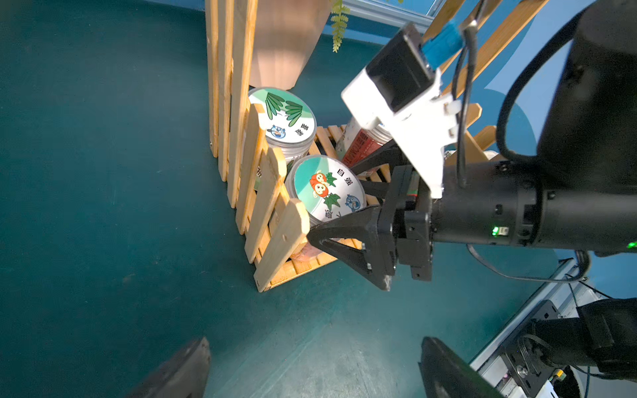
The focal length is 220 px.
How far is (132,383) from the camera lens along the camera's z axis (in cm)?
19.0

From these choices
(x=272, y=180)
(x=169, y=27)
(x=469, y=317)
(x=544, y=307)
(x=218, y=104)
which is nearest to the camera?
(x=272, y=180)

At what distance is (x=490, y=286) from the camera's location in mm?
389

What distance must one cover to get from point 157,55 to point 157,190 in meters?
0.22

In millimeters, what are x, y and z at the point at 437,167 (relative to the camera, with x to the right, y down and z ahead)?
(72, -27, 131)

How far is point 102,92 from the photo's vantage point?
11.37 inches

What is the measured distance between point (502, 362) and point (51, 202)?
23.41 inches

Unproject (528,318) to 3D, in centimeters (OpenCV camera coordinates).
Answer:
(36.7, 16.2, 38.1)

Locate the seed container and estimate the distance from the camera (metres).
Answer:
[327,187], 0.211 metres

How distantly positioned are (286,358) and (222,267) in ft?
0.37

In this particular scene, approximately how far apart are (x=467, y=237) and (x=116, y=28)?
522 millimetres

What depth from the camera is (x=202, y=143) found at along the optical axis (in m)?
0.31

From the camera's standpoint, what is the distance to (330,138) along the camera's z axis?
1.265ft

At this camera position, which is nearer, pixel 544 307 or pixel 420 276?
pixel 420 276

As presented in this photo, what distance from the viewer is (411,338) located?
29.6 centimetres

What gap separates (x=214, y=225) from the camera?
267 mm

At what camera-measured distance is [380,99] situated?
0.12 metres

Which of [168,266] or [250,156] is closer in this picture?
[250,156]
